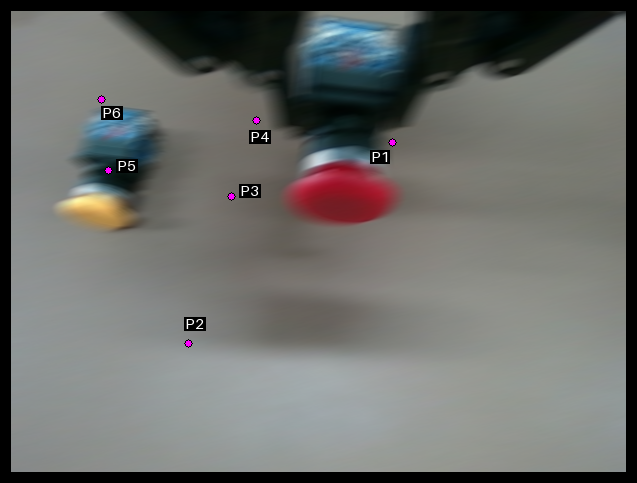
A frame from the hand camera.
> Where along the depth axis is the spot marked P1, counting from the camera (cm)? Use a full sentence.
The estimated depth of the spot marked P1 from the camera is 29.6 centimetres.
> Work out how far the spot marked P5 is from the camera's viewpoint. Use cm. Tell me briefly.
The spot marked P5 sits 24.6 centimetres from the camera.
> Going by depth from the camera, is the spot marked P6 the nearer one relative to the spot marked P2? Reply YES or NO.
NO
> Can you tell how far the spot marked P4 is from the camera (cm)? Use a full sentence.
The picture puts the spot marked P4 at a depth of 29.6 centimetres.
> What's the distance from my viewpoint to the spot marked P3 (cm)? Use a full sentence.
As far as I can tell, the spot marked P3 is 27.4 centimetres from the camera.
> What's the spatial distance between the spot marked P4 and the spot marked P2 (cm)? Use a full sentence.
The direct distance between the spot marked P4 and the spot marked P2 works out to 17.6 centimetres.
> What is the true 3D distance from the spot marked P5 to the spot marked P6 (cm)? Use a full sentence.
Between the spot marked P5 and the spot marked P6, the distance is 8.9 centimetres.
